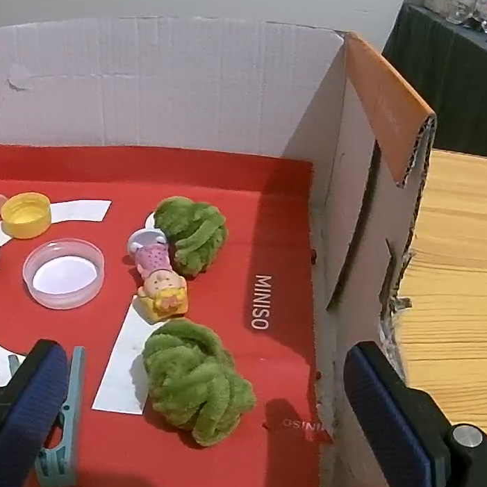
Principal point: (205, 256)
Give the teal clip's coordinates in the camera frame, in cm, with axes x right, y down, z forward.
[-4.7, 7.1, 11.8]

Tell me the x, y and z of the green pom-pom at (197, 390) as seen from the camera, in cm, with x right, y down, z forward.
[-0.1, 4.4, 12.3]

